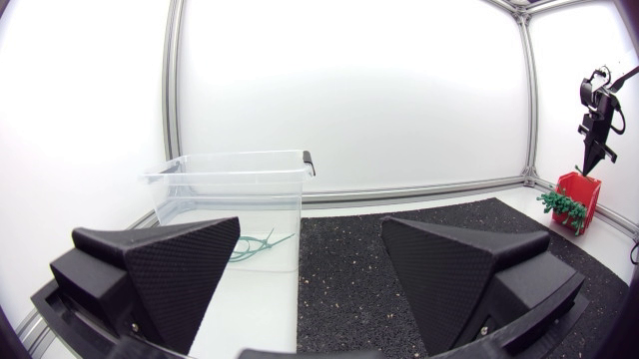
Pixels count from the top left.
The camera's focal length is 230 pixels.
1. Does the spot at pixel <281, 207> lie farther from the camera than the spot at pixel <296, 108>?
No
2. Tell me whether the spot at pixel <274, 290> is closer to the camera than the spot at pixel <193, 246>.
No
3. Is the spot at pixel <362, 70> nearer to the camera than the spot at pixel <215, 187>, or the other way round?
spot at pixel <215, 187>
